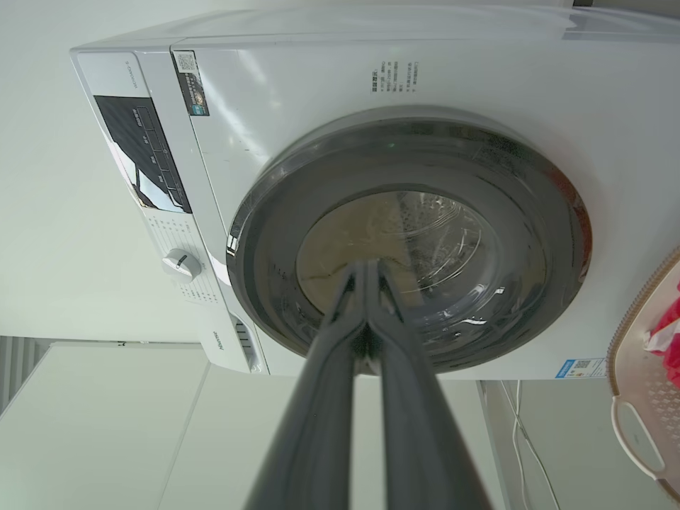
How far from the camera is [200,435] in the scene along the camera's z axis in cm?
133.7

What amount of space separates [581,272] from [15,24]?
1342 mm

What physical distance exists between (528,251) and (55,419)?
6.011ft

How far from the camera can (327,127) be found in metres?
0.38

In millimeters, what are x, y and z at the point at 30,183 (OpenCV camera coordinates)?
(-999, -233, 1156)

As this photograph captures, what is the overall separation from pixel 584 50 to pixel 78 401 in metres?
1.95

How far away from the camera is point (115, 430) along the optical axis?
1375mm

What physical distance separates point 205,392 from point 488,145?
149.3cm

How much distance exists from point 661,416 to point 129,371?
5.952 feet

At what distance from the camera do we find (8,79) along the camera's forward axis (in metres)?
0.95

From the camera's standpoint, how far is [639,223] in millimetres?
436

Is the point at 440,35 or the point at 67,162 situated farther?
the point at 67,162

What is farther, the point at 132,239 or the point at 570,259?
the point at 132,239

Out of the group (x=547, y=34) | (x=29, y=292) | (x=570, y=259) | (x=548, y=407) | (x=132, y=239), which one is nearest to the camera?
(x=547, y=34)

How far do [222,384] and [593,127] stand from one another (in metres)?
1.53

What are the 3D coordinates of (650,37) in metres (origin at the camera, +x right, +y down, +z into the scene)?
(0.308, -0.216, 0.311)

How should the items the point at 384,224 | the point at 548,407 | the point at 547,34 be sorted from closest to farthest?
the point at 547,34 → the point at 384,224 → the point at 548,407

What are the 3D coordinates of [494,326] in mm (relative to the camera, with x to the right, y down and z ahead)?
(243, 112, 537)

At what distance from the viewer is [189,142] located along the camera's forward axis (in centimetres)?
41.6

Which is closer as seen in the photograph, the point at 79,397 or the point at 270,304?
the point at 270,304

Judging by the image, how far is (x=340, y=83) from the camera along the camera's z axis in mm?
357

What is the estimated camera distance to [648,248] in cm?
46.2

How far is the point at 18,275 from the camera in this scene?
143.9 centimetres
